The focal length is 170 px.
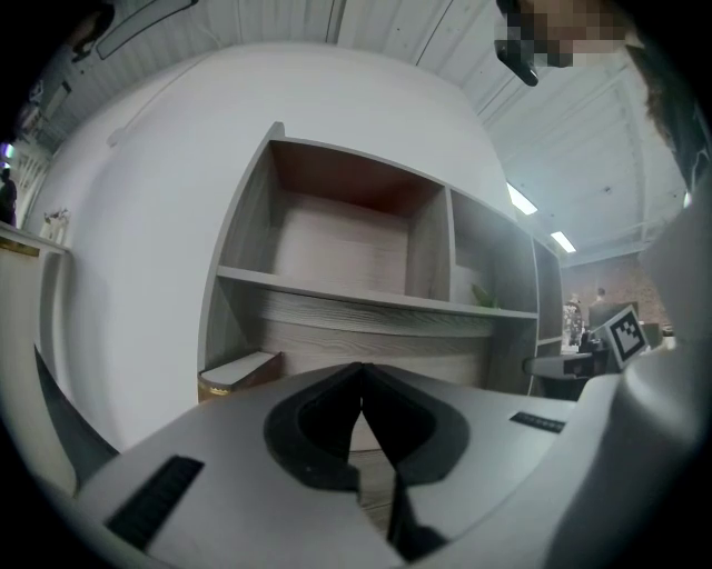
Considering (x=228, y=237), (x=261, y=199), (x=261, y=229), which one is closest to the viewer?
(x=228, y=237)

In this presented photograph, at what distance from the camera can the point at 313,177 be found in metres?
0.273

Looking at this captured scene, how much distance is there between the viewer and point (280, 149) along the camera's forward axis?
20.7 centimetres

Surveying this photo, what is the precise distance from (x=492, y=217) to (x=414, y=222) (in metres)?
0.182

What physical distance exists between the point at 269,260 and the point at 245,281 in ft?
0.437

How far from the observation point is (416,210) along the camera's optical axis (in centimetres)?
33.8

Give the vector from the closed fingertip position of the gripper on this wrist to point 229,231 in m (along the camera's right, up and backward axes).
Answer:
(-0.162, 0.117, -0.059)

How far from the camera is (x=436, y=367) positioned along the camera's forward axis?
1.145 ft

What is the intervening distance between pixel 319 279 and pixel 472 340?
41.0cm

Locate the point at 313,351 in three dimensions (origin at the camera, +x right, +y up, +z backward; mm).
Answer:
(-82, -126, -293)

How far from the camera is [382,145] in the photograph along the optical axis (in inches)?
15.96

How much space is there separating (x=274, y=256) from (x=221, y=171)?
27.4cm

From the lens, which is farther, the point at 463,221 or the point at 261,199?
the point at 463,221

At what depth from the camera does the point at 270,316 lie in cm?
27.4

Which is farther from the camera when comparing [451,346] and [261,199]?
[451,346]

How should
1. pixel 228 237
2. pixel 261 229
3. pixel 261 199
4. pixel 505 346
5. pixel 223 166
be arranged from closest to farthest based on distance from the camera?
pixel 228 237 < pixel 261 199 < pixel 261 229 < pixel 223 166 < pixel 505 346

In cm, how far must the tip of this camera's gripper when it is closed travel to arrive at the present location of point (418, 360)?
28.7

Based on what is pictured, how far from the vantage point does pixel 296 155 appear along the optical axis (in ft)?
0.723

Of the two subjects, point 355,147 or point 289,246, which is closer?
point 289,246

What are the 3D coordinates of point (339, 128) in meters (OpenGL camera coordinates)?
(-0.052, 0.452, -0.381)

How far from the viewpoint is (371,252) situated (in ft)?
1.134

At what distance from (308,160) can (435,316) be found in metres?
0.384

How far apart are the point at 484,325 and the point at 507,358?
4.62 inches

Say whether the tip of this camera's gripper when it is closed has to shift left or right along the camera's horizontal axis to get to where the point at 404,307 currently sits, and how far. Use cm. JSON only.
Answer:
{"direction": "right", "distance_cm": 6.4}

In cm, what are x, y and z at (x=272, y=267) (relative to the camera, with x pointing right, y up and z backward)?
(-16.2, 3.2, -29.7)

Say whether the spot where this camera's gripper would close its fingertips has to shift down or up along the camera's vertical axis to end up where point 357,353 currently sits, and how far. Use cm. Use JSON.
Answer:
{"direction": "down", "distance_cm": 8.3}

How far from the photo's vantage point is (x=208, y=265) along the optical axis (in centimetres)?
26.9
